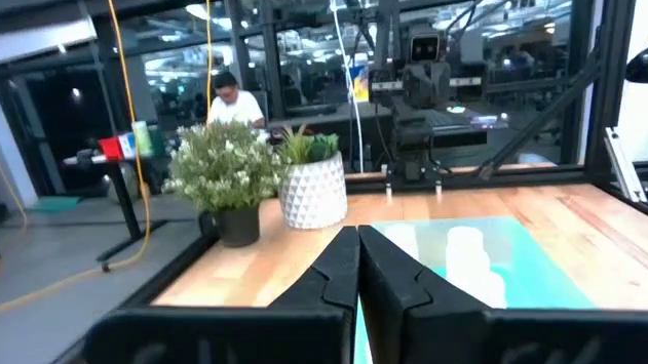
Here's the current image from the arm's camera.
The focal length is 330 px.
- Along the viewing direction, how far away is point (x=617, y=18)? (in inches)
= 22.7
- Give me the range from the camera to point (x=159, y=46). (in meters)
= 3.661
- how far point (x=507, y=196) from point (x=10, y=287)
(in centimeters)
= 330.7
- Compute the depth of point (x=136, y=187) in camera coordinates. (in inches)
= 132.9
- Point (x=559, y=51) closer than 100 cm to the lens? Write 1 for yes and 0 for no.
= 0
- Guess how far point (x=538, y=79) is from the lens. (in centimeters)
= 278.3
